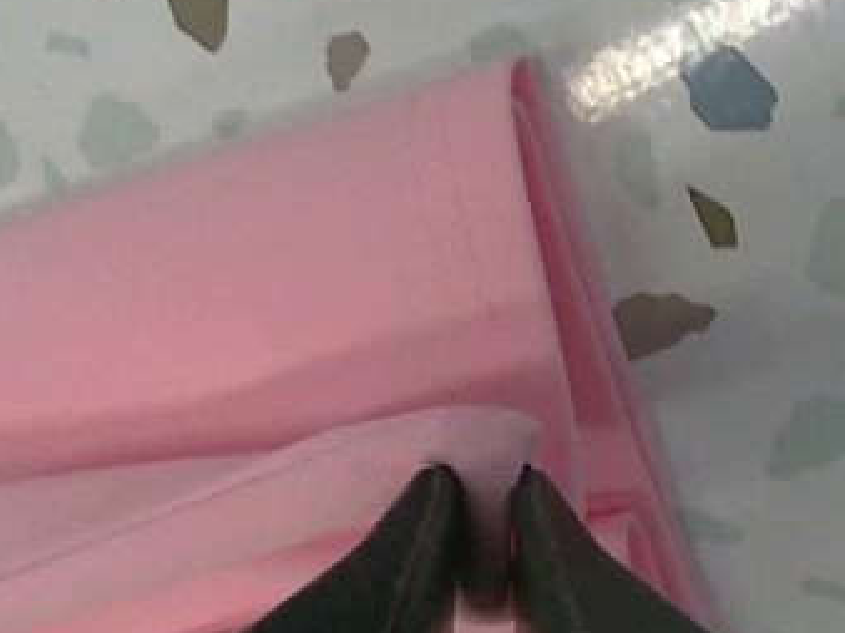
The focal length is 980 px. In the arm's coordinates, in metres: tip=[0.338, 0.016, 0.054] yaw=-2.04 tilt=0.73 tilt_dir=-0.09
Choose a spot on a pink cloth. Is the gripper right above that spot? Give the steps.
Pink cloth: pixel (103, 422)
Spot straight below the gripper: (481, 494)
Gap right in the image ≈ -0.091 m
Gap up in the image ≈ -0.001 m
Image right, in the arm's axes = (cos(yaw), sin(yaw)) = (cos(-2.04), sin(-2.04)) = (-0.452, -0.892)
Image up, in the arm's axes = (-sin(yaw), cos(yaw)) = (0.892, -0.452)
Move = gap right * image right + gap up * image up = -0.091 * (-0.452, -0.892) + (-0.001) * (0.892, -0.452) = (0.040, 0.082) m
Target = tip + move = (0.338, 0.016) + (0.040, 0.082) = (0.378, 0.098) m
Distance to move = sqrt(0.040^2 + 0.082^2) = 0.091 m
Lined up (within 0.02 m)? 0.091 >= 0.02, so no
